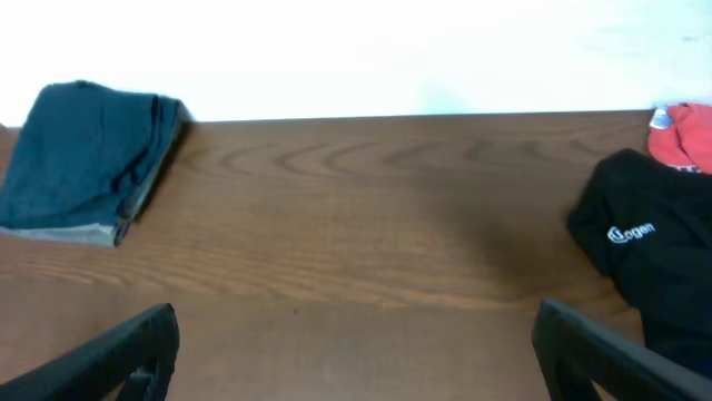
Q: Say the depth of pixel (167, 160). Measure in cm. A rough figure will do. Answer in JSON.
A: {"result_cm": 71}
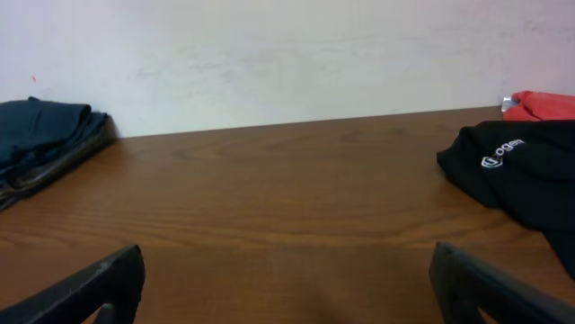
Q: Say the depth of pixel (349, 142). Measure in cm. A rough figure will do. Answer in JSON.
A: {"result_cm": 52}
